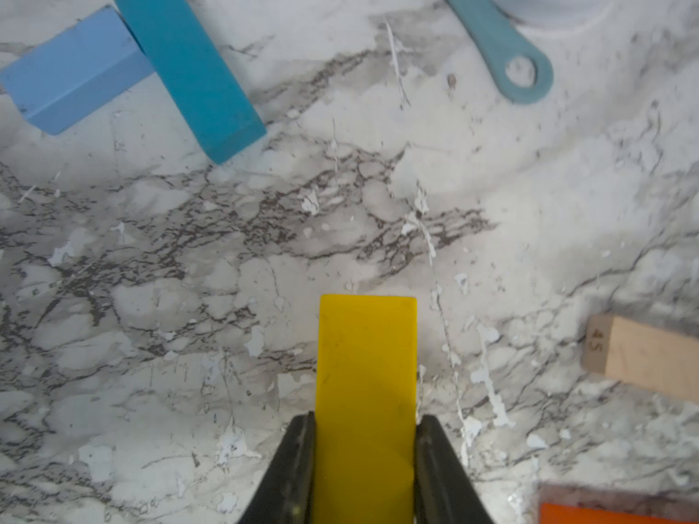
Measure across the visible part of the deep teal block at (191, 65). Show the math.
Physical size ≈ 2.9 cm
Edges: (163, 83), (217, 50)
Apparent size = √((217 − 163)² + (83 − 50)²) = 63 px
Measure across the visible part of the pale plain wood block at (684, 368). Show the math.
Physical size ≈ 2.6 cm
Edges: (676, 397), (694, 337)
Apparent size = √((694 − 676)² + (397 − 337)²) = 63 px
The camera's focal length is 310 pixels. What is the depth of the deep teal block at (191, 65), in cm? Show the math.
Distance from the camera = focal length × physical size ÷ apparent size = 310 × 2.9 ÷ 63 = 14.3 cm
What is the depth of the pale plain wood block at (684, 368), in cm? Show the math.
Distance from the camera = focal length × physical size ÷ apparent size = 310 × 2.6 ÷ 63 = 12.8 cm
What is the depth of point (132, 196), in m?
0.153
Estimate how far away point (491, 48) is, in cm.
16.4
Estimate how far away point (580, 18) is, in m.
0.159
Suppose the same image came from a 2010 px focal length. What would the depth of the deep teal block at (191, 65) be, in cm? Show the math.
Distance from the camera = focal length × physical size ÷ apparent size = 2010 × 2.9 ÷ 63 = 92.5 cm
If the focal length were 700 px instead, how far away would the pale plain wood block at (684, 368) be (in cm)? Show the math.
Distance from the camera = focal length × physical size ÷ apparent size = 700 × 2.6 ÷ 63 = 28.9 cm
